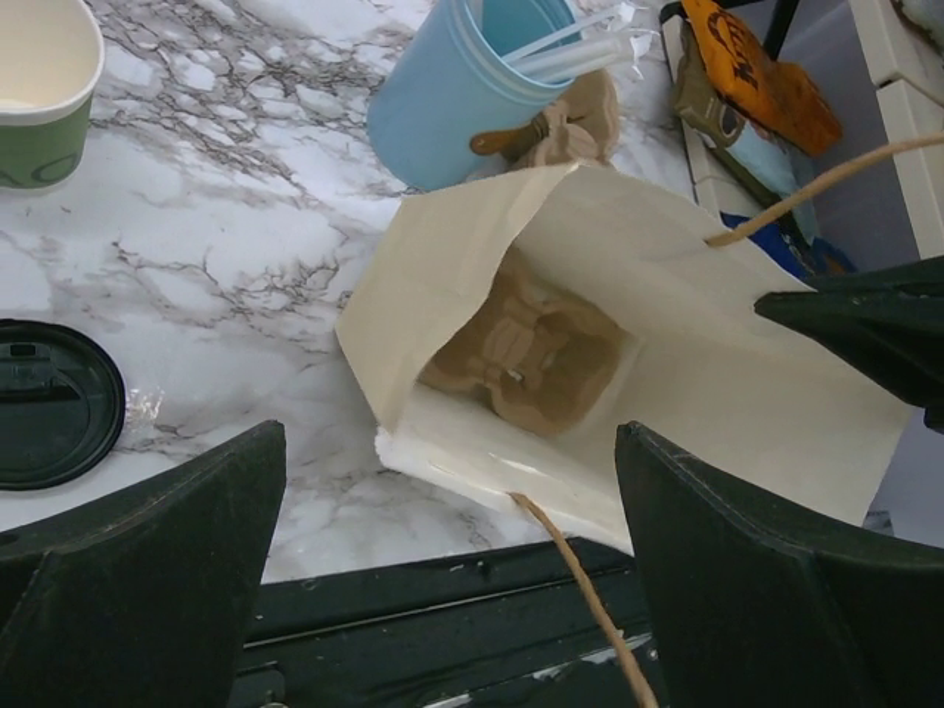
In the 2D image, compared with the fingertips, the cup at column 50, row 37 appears higher.
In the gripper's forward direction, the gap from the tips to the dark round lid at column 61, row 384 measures 11.7 centimetres.
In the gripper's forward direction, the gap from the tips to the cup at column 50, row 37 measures 24.5 centimetres.
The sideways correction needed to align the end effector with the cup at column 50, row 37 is 21.9 centimetres to the left.
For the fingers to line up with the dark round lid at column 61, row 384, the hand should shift 22.9 centimetres to the left.
